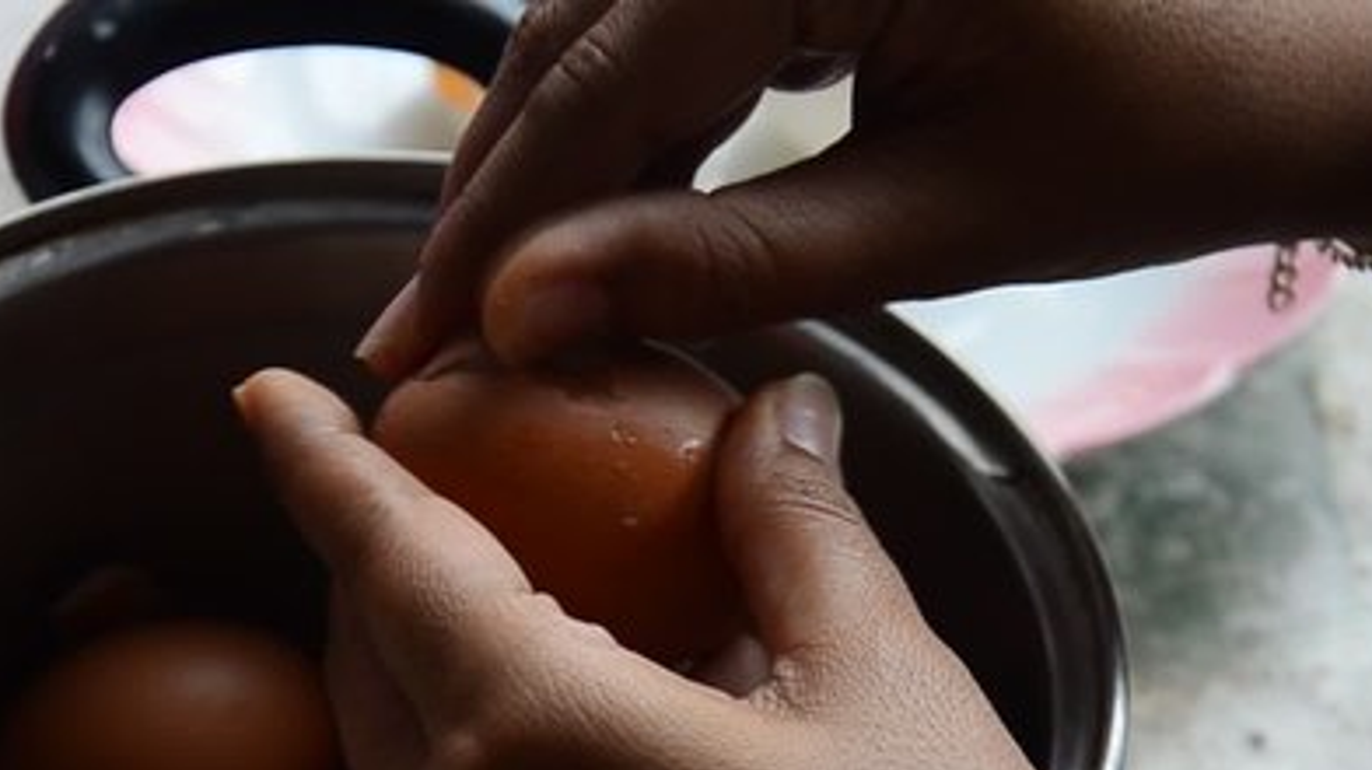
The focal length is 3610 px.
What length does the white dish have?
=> 20.4 cm
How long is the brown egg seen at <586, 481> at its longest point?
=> 5.1 cm
